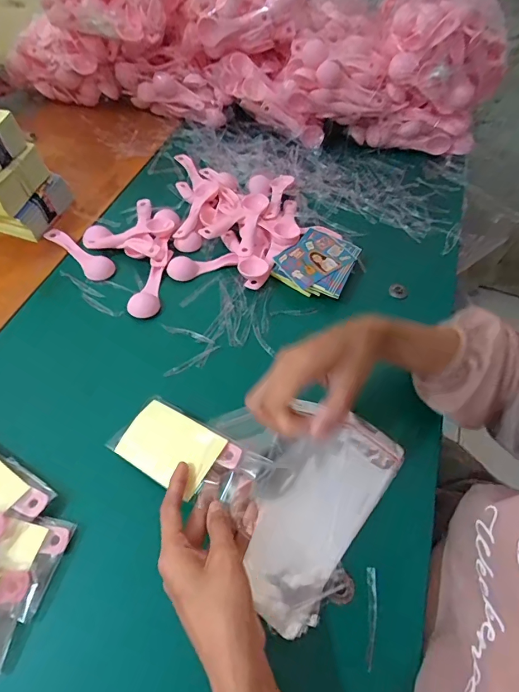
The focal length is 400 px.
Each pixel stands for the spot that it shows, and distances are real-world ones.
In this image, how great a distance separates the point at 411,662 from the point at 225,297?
0.385 metres

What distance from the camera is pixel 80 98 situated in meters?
0.666

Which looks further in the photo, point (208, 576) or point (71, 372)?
point (71, 372)

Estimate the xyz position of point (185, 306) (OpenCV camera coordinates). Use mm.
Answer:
(-88, -47, 478)

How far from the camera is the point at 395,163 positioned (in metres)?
0.634

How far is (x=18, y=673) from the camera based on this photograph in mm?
289

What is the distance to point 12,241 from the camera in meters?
0.508

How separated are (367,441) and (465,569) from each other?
12.3cm

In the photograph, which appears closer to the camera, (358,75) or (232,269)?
(232,269)

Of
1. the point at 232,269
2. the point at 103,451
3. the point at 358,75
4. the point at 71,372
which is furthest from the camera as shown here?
the point at 358,75

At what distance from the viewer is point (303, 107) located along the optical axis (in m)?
0.608

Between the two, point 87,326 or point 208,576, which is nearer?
point 208,576

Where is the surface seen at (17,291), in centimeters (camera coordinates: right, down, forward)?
(-28.3, -6.4, 46.9)

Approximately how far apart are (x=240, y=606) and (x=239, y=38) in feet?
2.280

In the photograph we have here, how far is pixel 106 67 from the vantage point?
0.631m

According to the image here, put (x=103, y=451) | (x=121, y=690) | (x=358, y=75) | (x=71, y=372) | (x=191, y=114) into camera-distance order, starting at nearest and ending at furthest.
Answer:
(x=121, y=690) < (x=103, y=451) < (x=71, y=372) < (x=358, y=75) < (x=191, y=114)

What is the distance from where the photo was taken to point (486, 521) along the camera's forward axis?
11.69 inches

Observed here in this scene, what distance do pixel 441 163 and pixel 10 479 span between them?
704 mm

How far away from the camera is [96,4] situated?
1.860ft

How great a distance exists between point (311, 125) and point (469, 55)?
0.744ft

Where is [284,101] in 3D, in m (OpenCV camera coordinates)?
(0.038, -0.370, 0.607)

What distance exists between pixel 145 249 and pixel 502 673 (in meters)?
0.488

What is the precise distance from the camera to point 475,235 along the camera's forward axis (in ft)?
2.306
